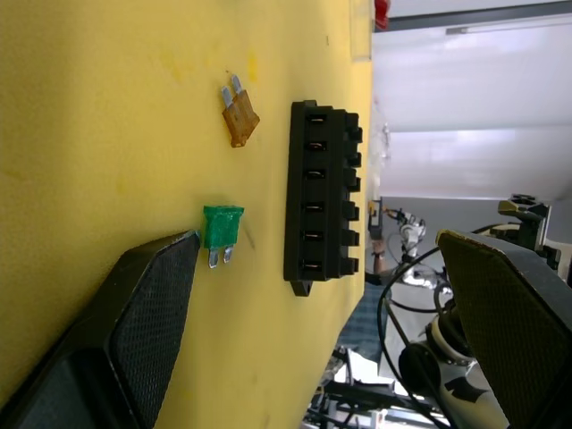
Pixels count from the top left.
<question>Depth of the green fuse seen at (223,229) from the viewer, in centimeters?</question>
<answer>Its depth is about 11.3 centimeters.</answer>
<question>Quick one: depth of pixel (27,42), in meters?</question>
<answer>0.056 meters from the camera.</answer>
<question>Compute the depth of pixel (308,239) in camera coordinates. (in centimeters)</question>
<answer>The camera is 18.4 centimeters from pixel (308,239).</answer>
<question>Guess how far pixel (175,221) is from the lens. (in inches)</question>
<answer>The camera is 3.7 inches from pixel (175,221).</answer>
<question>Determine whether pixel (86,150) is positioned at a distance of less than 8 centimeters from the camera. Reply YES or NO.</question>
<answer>YES</answer>
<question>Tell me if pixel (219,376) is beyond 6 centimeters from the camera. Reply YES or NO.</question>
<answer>YES</answer>
